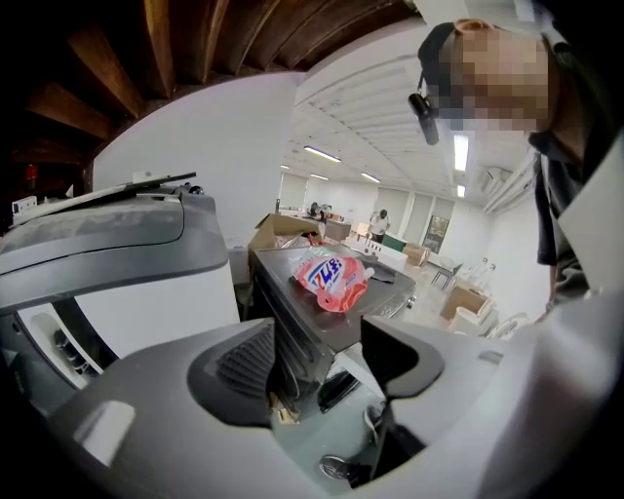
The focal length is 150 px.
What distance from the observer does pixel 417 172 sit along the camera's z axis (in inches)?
138.52

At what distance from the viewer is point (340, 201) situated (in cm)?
556.2

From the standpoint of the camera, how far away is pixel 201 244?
0.683 ft

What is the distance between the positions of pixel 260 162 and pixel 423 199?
19.644ft

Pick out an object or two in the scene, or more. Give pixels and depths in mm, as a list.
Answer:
- machine (293, 332): 362 mm

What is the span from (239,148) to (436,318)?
11.964 ft

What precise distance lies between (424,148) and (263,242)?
11.066 feet

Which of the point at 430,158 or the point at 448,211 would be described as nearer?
the point at 430,158

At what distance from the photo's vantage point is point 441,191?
4137mm

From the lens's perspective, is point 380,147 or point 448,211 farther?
point 448,211

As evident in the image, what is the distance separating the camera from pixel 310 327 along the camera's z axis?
0.302 m

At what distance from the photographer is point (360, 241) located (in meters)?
3.546

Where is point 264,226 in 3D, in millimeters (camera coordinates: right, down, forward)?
(-385, -158, 1072)

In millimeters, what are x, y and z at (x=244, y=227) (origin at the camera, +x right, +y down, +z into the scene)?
(-737, -206, 1422)

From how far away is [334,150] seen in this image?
3.674 m

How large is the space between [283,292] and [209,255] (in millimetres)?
233

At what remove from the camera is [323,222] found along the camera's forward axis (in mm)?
5443

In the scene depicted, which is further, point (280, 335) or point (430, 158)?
point (430, 158)
